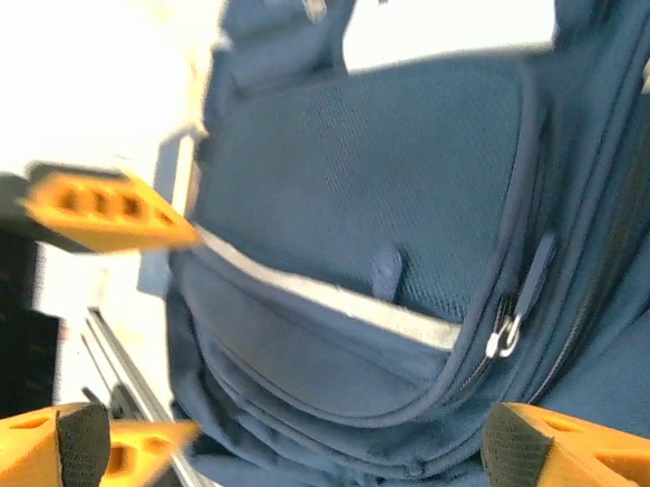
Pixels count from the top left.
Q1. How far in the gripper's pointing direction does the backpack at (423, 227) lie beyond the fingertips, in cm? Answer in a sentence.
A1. To be level with the backpack at (423, 227), the gripper must still advance 9.1 centimetres.

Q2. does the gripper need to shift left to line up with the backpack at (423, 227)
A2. No

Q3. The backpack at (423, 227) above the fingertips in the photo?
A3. Yes.

